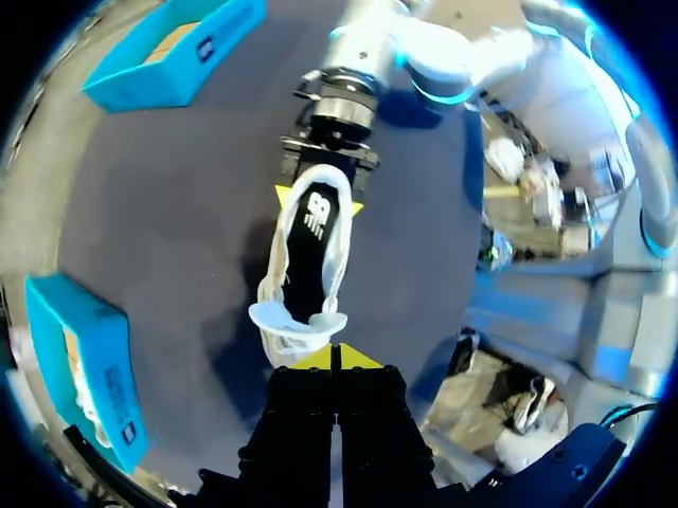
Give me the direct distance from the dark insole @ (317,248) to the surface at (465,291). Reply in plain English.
I'd say 0.312 m.
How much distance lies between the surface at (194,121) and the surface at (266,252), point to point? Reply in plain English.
Just about 0.289 m.
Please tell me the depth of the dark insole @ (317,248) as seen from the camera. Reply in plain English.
Close to 0.302 m.
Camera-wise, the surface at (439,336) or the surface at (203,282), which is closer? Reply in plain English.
That would be the surface at (203,282).
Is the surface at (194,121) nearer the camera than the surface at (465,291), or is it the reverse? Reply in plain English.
I'd say the surface at (194,121).
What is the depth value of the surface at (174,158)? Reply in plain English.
It's roughly 0.284 m from the lens.
